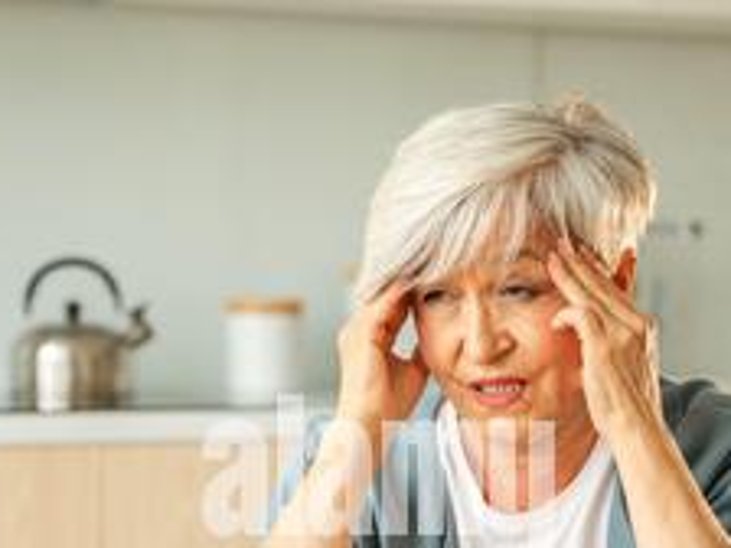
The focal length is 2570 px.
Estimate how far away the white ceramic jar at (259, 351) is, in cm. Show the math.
Edge pixels: (263, 296), (263, 405)
Physical size ≈ 17.6 cm
Size in pixels = 405 - 296 = 109 px
Distance from the camera = focal length * physical size / size in pixels = 2570 * 17.6 / 109 = 415.0 cm
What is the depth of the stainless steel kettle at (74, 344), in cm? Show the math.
Edge pixels: (82, 256), (82, 410)
Physical size ≈ 23.4 cm
Size in pixels = 410 - 256 = 154 px
Distance from the camera = focal length * physical size / size in pixels = 2570 * 23.4 / 154 = 390.5 cm
